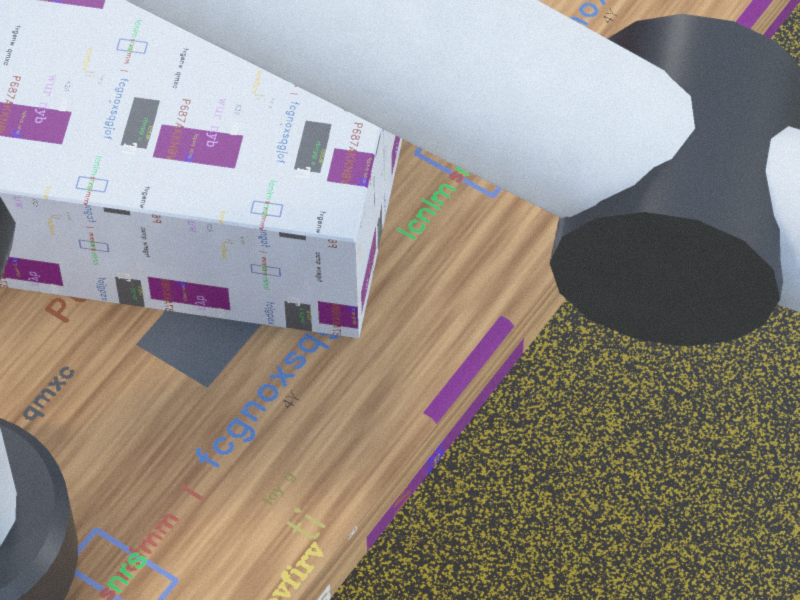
less depth (pixel 47,548 vs pixel 529,548) = pixel 47,548
straight-line distance pixel 529,548 to pixel 694,403 (centimeters) = 15
pixel 368,246 depth (centimeters) = 92
depth reading for pixel 139,482 (centimeters) = 90
pixel 464,157 z-depth (centimeters) = 66
